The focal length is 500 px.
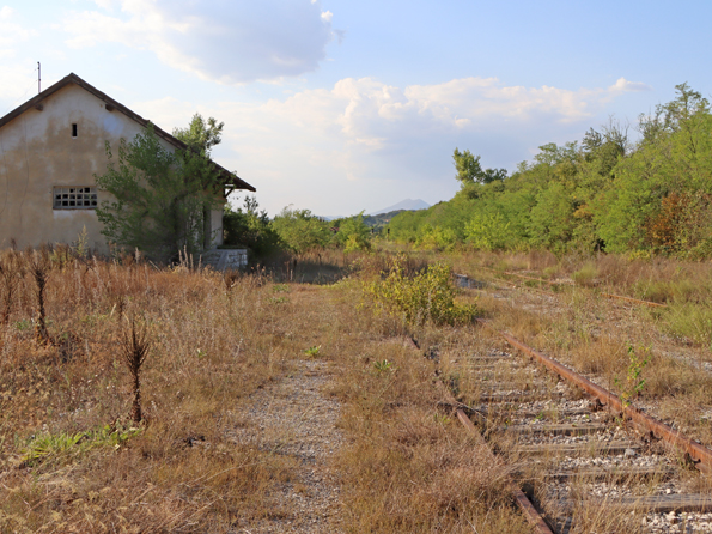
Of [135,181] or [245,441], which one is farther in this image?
[135,181]

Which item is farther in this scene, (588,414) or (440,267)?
(440,267)

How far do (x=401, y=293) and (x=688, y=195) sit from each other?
14.0 m

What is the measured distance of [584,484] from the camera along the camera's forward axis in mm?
3488

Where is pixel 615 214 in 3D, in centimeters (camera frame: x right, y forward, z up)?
(1083, 2021, 216)

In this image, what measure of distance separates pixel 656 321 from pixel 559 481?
6.59m

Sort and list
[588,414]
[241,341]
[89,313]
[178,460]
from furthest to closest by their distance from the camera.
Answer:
[89,313]
[241,341]
[588,414]
[178,460]

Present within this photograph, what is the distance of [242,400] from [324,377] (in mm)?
1293

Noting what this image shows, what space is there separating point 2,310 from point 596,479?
8439 mm

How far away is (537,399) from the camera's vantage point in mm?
5404

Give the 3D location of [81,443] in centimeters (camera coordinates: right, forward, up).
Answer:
(-203, 388, -131)

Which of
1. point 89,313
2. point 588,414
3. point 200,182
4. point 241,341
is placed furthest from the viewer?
point 200,182

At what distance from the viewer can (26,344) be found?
654cm

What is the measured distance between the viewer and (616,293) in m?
13.1

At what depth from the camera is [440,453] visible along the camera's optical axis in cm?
379

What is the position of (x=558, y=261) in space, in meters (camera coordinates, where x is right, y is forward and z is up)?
(9.40, 22.70, 0.25)

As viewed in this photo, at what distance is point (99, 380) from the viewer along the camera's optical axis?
5.61m

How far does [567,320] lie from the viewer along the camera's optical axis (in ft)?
28.3

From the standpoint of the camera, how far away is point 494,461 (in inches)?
140

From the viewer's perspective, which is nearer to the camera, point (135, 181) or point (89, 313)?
point (89, 313)

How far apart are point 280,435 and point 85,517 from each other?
6.30 ft

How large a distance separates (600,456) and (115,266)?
433 inches

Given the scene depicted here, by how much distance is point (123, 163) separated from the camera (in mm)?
17595
